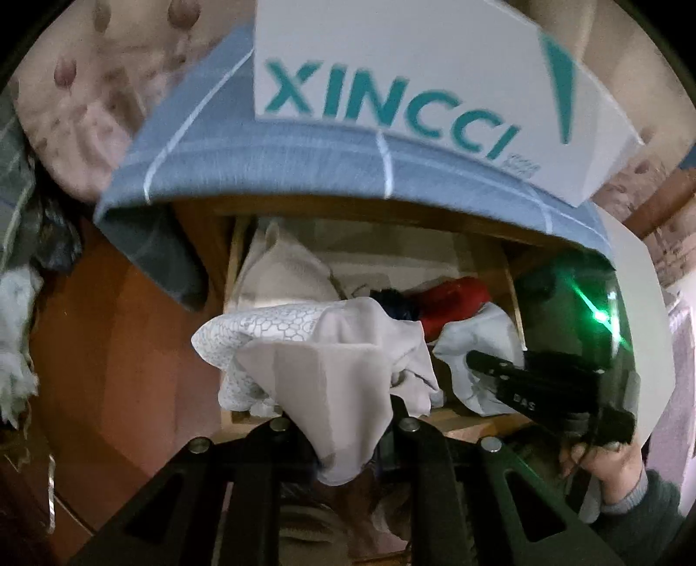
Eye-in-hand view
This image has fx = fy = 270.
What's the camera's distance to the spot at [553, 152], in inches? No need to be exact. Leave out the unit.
5

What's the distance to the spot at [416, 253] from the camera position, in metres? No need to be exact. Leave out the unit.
0.38

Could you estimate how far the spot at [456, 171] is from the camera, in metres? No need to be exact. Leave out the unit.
0.13

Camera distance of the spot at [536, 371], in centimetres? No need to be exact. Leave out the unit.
14

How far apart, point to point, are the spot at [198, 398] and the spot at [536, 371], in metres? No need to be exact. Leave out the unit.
0.58

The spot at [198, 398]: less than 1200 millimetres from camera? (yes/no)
yes

